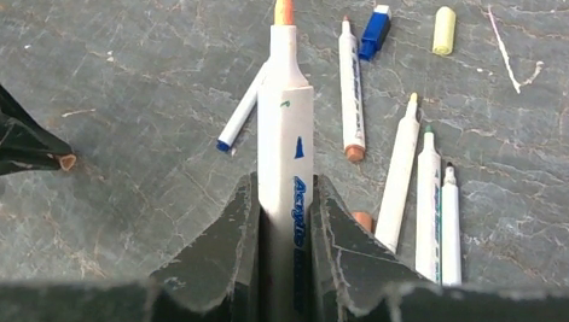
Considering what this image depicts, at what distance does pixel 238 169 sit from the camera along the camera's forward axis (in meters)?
0.355

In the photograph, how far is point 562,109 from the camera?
294mm

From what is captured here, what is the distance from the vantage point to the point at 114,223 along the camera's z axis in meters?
0.373

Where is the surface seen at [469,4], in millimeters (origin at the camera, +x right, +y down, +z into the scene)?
(124, -106, 342)

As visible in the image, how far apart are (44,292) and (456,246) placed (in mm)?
269

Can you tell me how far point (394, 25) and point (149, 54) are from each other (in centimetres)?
20.3

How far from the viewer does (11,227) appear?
408mm

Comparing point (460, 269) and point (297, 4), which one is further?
point (297, 4)

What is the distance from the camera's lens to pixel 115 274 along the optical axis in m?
0.356

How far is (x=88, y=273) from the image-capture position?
36.5 centimetres

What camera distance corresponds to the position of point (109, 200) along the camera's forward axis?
1.259ft

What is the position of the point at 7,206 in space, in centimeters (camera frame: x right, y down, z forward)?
(-21.8, 3.6, 41.7)

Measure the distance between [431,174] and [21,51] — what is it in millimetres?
404

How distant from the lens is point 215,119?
37.8 centimetres

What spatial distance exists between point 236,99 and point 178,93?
0.171 feet

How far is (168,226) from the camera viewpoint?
357 mm

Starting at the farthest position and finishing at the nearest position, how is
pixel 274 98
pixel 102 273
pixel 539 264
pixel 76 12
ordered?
pixel 76 12
pixel 102 273
pixel 539 264
pixel 274 98

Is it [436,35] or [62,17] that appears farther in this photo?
[62,17]

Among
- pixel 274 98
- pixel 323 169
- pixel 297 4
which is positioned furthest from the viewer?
pixel 297 4

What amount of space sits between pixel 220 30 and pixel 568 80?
0.252 m

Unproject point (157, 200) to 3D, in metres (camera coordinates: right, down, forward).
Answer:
(-0.088, 0.027, 0.369)

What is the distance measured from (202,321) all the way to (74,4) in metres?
0.514

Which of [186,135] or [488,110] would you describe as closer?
[488,110]
